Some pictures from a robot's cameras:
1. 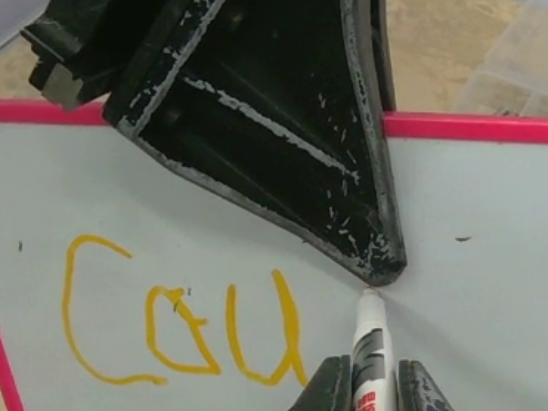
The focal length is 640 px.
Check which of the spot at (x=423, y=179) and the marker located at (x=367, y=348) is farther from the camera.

spot at (x=423, y=179)

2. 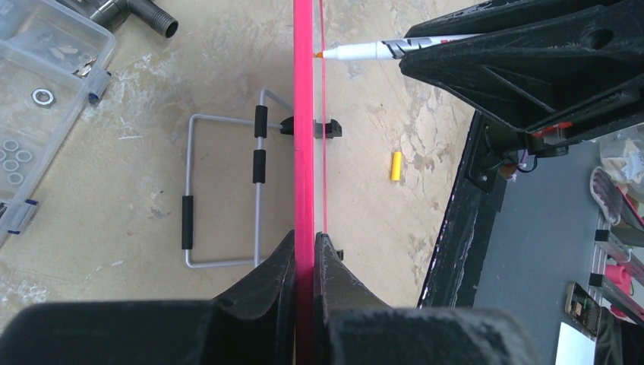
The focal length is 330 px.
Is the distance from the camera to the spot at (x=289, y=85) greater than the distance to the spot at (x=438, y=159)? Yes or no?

no

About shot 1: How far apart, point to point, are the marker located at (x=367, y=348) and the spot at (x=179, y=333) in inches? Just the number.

3.6

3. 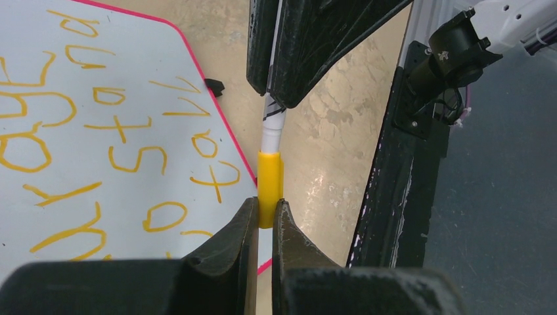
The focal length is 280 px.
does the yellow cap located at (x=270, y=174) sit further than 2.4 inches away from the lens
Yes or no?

yes

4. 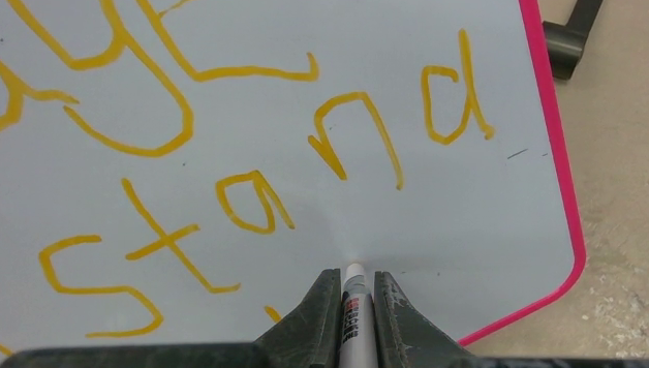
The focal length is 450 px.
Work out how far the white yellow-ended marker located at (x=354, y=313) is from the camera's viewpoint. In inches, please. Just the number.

4.5

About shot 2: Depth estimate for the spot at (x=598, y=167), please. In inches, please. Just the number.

31.8

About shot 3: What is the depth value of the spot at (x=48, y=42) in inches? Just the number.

10.0

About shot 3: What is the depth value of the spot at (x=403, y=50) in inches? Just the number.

21.4

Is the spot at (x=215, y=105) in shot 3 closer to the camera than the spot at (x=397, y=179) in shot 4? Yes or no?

no

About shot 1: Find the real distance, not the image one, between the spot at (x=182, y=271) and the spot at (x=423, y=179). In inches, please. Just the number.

3.3

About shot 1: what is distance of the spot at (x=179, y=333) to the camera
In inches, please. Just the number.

8.6

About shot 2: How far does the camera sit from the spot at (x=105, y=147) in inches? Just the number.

11.3

